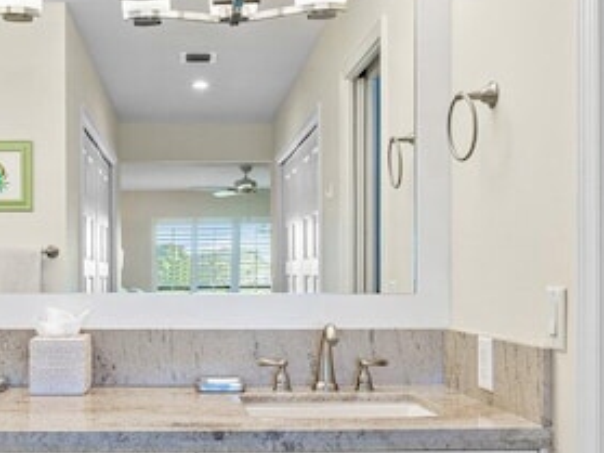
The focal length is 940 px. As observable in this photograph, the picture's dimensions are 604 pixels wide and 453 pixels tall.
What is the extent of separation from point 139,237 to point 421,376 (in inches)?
31.0

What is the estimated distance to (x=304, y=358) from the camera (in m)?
2.34

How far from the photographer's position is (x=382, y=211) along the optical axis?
2.42 meters

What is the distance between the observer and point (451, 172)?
7.87 feet

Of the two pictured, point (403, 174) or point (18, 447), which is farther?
point (403, 174)

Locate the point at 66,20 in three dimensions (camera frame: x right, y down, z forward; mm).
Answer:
(-594, -515, 2354)

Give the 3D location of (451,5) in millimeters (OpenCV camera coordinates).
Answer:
(367, -547, 2427)

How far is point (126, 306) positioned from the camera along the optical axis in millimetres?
2333

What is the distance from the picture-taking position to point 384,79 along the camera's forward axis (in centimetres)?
243

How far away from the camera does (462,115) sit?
2.30 m

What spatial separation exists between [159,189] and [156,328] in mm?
352

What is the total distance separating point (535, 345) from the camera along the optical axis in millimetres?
1811

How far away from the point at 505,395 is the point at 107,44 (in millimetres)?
1277

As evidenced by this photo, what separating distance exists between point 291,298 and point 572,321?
87cm

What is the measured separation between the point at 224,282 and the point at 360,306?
13.7 inches

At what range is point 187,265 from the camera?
93.0 inches

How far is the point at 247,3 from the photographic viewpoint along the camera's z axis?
2.38 metres

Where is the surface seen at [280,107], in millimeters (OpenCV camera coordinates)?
(-58, -301, 2421)

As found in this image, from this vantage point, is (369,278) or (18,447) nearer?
(18,447)

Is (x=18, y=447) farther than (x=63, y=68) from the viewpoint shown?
No

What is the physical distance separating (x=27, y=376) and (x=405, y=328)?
95 centimetres
